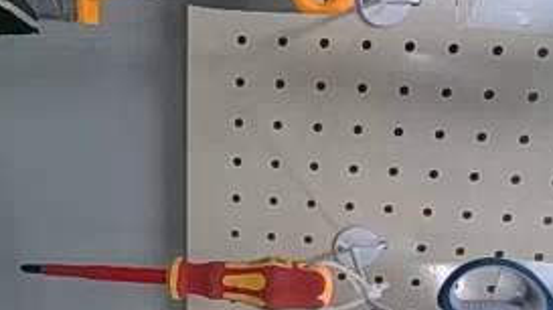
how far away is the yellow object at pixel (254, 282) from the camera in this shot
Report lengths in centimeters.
25.7
